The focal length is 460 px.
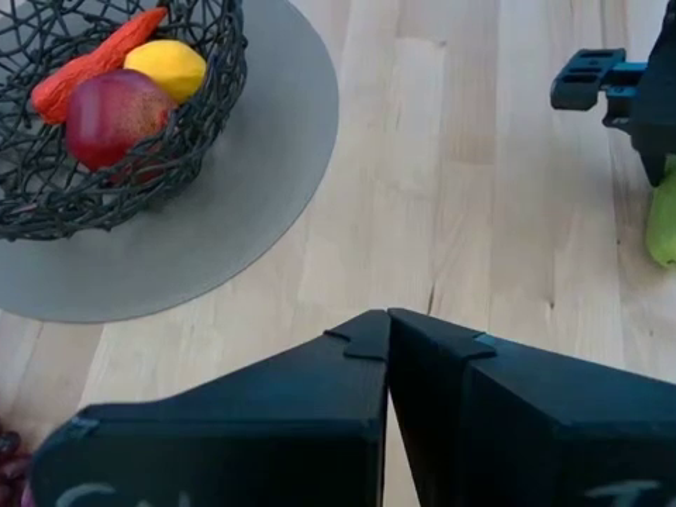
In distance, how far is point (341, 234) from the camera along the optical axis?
0.366 m

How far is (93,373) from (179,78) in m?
0.238

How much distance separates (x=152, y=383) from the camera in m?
0.329

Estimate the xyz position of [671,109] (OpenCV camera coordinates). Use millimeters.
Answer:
(178, -77, 240)

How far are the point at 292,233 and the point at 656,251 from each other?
27.0 cm

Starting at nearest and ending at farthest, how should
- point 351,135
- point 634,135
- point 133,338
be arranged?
point 634,135, point 133,338, point 351,135

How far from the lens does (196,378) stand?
329mm

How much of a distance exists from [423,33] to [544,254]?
0.796 ft

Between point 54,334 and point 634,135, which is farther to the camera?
point 54,334

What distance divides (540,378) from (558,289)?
1.044 feet

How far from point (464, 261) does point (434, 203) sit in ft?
0.177

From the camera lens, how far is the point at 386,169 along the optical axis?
38.5cm

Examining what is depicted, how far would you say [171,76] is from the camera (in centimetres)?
36.5

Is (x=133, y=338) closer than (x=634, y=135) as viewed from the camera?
No

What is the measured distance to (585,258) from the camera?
0.349m

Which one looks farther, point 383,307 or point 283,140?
point 283,140

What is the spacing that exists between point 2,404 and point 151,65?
11.01 inches

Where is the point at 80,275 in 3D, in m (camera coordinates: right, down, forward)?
(-0.204, 0.017, 0.360)

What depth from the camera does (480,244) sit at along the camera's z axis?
35.7 cm

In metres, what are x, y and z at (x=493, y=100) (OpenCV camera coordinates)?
(0.139, -0.136, 0.406)

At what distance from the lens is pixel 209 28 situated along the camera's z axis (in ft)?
1.393

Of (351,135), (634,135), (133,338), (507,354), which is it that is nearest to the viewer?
(507,354)

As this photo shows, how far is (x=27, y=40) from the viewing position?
0.445m
